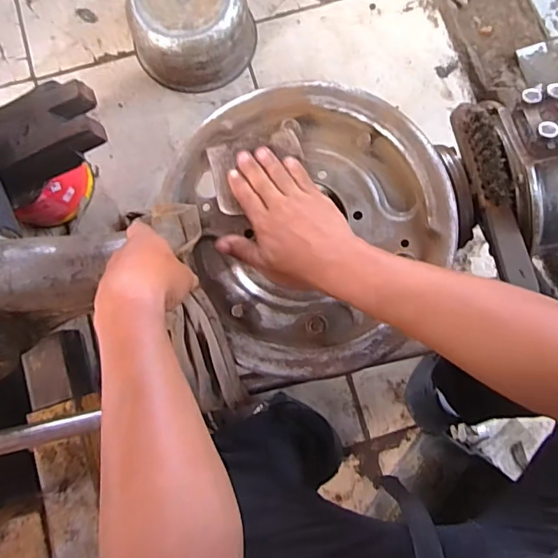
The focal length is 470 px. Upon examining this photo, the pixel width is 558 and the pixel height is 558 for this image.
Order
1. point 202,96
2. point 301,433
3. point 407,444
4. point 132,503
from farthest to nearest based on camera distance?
point 202,96
point 407,444
point 301,433
point 132,503

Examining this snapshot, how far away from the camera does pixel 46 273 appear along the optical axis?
49.0 centimetres

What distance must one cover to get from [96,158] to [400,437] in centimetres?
71.8

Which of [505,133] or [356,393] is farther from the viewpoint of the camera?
[356,393]

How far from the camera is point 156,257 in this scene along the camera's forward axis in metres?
0.39

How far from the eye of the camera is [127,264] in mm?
380

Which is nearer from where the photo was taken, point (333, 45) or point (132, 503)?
point (132, 503)

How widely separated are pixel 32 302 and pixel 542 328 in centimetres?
47.0

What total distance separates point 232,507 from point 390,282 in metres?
0.20

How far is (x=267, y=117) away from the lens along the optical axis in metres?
0.49

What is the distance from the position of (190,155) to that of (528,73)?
715 mm

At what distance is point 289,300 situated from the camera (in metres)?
0.48

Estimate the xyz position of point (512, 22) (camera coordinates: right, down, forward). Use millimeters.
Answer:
(458, -503, 857)

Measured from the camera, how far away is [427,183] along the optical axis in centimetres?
46.0

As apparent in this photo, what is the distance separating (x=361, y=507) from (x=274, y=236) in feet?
1.82

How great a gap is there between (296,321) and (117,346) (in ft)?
0.61

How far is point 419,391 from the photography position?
74.7cm

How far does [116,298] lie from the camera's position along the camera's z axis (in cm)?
36.1

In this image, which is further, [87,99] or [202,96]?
[202,96]

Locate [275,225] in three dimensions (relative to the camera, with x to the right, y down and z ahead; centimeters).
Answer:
(-0.3, -5.1, 43.4)

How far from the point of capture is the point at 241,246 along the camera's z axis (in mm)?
455

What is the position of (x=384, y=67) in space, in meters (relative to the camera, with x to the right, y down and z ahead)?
(0.203, -0.406, 0.857)

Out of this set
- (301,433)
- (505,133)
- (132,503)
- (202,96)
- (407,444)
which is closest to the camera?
(132,503)
